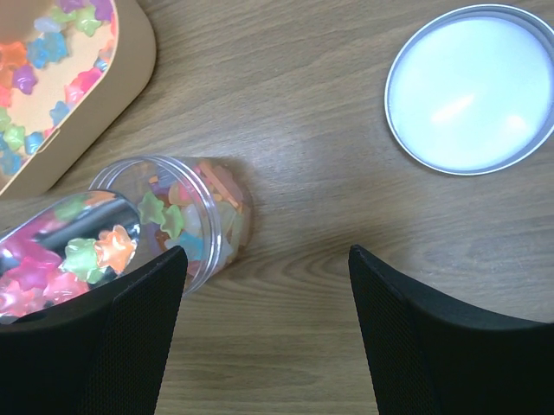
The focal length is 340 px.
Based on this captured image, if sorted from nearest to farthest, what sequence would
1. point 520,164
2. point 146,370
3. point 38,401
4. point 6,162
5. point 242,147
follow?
point 38,401, point 146,370, point 520,164, point 242,147, point 6,162

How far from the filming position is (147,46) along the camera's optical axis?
0.219m

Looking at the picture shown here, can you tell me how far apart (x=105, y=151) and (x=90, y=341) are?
0.712ft

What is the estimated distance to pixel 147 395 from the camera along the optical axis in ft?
0.349

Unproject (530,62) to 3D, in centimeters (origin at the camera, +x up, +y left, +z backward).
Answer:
(7.5, -12.9, -17.3)

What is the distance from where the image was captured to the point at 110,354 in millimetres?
84

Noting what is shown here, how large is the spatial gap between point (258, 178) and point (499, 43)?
0.502ft

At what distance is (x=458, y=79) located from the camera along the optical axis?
0.598ft

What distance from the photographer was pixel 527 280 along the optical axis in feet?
0.607

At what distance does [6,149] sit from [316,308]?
280 mm

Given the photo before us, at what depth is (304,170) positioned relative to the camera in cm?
21.5

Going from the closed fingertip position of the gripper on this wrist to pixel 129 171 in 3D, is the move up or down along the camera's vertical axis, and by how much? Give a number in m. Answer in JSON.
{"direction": "up", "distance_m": 0.039}

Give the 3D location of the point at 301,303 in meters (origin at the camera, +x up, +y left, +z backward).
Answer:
(-0.063, -0.015, -0.226)

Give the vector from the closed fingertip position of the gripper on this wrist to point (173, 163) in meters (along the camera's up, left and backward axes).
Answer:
(0.043, 0.048, -0.025)

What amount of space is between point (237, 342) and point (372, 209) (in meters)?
0.134

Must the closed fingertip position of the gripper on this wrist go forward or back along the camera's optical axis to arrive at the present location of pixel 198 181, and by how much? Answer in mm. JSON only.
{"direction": "forward", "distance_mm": 28}

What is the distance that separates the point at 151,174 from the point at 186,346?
149 mm

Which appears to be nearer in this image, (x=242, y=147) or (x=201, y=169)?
(x=201, y=169)

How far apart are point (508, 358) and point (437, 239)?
16.0 centimetres

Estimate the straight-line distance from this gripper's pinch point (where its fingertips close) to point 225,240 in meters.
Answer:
0.048

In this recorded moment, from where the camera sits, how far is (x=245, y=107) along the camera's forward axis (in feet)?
0.729

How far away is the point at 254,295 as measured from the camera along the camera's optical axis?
0.773ft

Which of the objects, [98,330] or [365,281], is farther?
[365,281]

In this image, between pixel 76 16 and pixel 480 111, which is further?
pixel 76 16

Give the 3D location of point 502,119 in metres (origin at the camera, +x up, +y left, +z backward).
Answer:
(0.048, -0.119, -0.179)

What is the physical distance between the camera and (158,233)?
162 mm

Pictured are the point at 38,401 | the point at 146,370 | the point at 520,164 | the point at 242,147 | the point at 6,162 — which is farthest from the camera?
the point at 6,162
